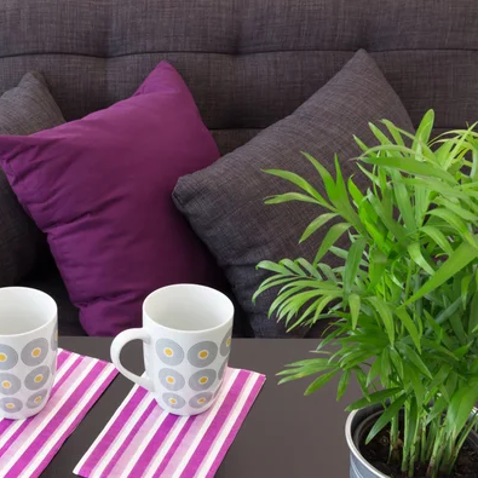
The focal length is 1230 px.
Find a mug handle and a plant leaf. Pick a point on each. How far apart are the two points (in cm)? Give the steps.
Mug handle: at (119, 349), depth ≈ 123.7 cm
Plant leaf: at (297, 182), depth ≈ 100.4 cm
Gap across the image ≈ 21.3 cm
Depth gap = 123.7 − 100.4 = 23.3 cm
Straight-line distance = √(gap across the image² + depth gap²) = √(21.3² + 23.3²) = 31.6 cm
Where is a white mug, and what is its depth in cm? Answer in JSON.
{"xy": [182, 346], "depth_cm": 121.2}
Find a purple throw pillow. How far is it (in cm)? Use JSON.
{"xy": [117, 197], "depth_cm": 171.6}
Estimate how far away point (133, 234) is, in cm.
172.0
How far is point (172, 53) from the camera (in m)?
1.993
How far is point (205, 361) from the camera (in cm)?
122.3
